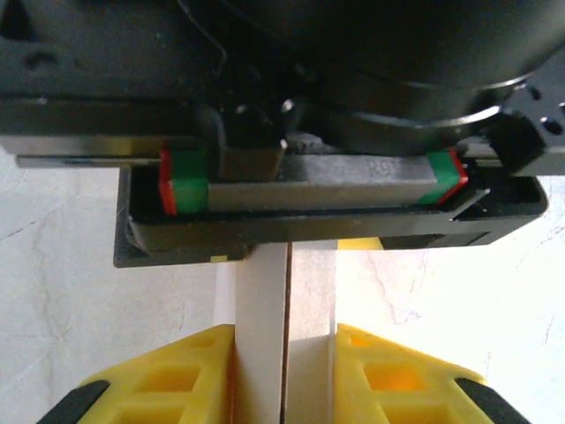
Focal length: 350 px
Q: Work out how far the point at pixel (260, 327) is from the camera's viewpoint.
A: 7.5 centimetres
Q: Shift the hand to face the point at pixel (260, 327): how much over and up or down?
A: 0.4 centimetres left, then 1.7 centimetres up
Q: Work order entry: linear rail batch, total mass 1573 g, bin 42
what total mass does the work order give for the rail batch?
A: 1573 g
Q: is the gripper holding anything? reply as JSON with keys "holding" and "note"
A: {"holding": "unclear", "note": "the jaws are nearly closed with only a thin dark line between them, no clear object gripped"}
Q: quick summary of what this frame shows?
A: A close view of a gripper's yellow fingers with pale inner faces meeting in the middle, below black hardware and a grey bar with green and red ends, over a pale veined surface.
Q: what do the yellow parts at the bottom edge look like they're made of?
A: Plastic
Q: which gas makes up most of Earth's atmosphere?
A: Nitrogen
